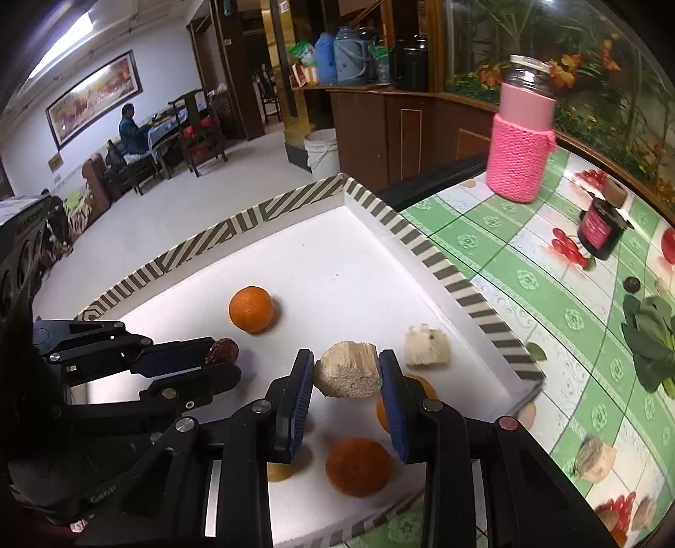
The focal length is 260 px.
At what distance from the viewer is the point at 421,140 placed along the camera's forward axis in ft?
3.631

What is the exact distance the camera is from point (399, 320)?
16.7 centimetres

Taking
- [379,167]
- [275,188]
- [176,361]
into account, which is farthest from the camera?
[275,188]

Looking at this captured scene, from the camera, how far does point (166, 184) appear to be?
246.0 cm

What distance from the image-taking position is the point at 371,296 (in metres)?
0.180

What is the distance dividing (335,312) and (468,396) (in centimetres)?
10.2

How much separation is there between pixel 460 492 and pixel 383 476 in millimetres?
68

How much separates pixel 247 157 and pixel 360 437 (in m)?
2.942

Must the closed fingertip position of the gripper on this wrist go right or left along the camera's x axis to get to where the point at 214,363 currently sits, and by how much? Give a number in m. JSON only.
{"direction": "left", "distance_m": 0.073}

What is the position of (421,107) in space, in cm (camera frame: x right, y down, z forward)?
(36.1, -86.2, 96.1)

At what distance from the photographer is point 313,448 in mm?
124

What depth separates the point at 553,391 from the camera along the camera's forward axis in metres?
0.126

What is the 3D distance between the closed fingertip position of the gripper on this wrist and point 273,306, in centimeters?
6.5

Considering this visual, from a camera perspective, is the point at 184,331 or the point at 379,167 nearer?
the point at 184,331

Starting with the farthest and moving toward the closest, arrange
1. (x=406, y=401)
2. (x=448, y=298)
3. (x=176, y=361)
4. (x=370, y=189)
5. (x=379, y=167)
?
(x=370, y=189)
(x=379, y=167)
(x=448, y=298)
(x=176, y=361)
(x=406, y=401)

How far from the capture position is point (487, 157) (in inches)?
13.27

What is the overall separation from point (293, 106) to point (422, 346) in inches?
82.08

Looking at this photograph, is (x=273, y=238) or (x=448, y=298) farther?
(x=273, y=238)

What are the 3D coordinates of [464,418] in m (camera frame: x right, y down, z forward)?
(0.038, 0.041, 0.069)

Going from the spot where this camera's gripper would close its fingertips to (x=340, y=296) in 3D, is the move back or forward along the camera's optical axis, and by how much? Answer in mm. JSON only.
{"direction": "forward", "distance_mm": 53}

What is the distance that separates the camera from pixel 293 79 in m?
1.312

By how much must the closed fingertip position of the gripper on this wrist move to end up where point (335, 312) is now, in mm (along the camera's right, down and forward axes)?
(-7, -21, 45)

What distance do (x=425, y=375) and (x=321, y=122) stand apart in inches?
78.01

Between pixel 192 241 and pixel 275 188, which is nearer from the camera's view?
pixel 192 241

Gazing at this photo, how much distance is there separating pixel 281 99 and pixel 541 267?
86.88 inches

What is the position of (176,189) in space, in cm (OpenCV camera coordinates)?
(-185.6, -111.9, 226.9)

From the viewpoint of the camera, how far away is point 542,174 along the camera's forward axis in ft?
0.731
